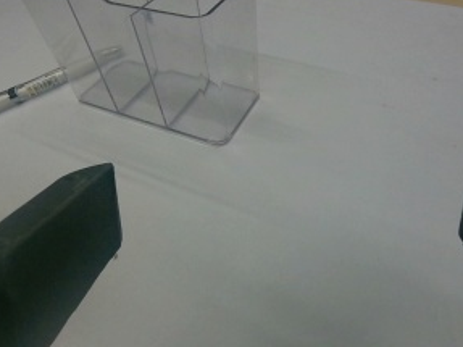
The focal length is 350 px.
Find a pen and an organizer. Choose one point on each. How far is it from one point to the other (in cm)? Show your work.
Pen: pixel (20, 92), depth: about 25.9 cm
Organizer: pixel (181, 26), depth: about 16.7 cm
Offset across the image: about 14.1 cm
Depth offset = 25.9 - 16.7 = 9.2 cm
Straight-line distance = sqrt(offset across the image^2 + depth offset^2) = sqrt(14.1^2 + 9.2^2) = 16.8 cm
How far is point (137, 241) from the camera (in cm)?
18.2
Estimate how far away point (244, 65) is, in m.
0.213
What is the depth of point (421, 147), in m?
0.215
